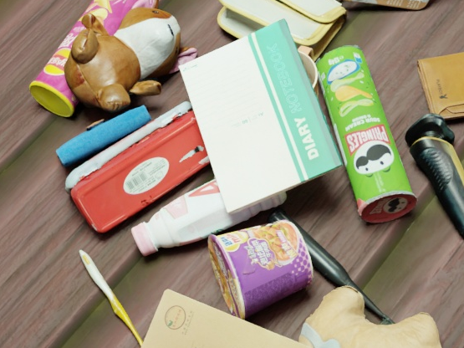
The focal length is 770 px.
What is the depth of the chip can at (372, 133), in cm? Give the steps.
Edge pixels: (331, 50), (392, 221)
Physical span across the line of sight ≈ 23.3 cm
Span in the image = √((392 - 331)² + (221 - 50)²) = 182 px
Distance = focal length · physical span / span in the image = 770 · 23.3 / 182 = 98.6 cm
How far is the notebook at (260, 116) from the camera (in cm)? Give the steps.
Edge pixels: (230, 42), (287, 190)
Physical span across the line of sight ≈ 19.4 cm
Span in the image = √((287 - 230)² + (190 - 42)²) = 159 px
Distance = focal length · physical span / span in the image = 770 · 19.4 / 159 = 93.9 cm
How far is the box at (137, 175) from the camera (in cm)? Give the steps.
Edge pixels: (77, 209), (199, 131)
Physical span across the line of sight ≈ 19.4 cm
Span in the image = √((199 - 77)² + (209 - 131)²) = 145 px
Distance = focal length · physical span / span in the image = 770 · 19.4 / 145 = 103.0 cm
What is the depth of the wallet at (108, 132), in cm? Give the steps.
Edge pixels: (58, 159), (147, 110)
Physical span across the line of sight ≈ 13.8 cm
Span in the image = √((147 - 58)² + (159 - 110)²) = 102 px
Distance = focal length · physical span / span in the image = 770 · 13.8 / 102 = 104.2 cm
